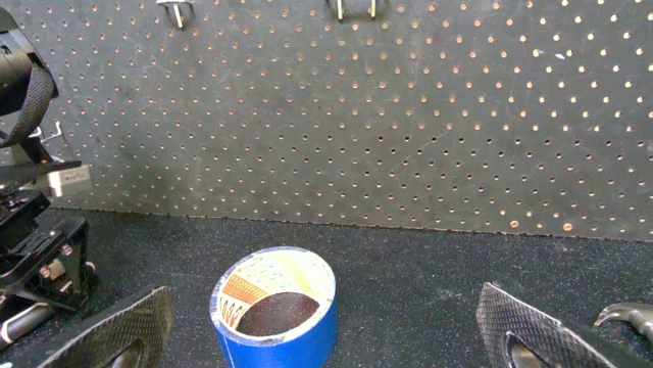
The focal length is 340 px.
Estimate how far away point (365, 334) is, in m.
0.262
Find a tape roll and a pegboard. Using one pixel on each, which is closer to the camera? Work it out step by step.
Tape roll: at (282, 271), depth ≈ 28.1 cm
Pegboard: at (447, 113), depth ≈ 31.3 cm
Comparison: 28.1 < 31.3
Answer: tape roll
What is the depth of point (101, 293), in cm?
31.2
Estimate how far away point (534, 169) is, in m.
0.321
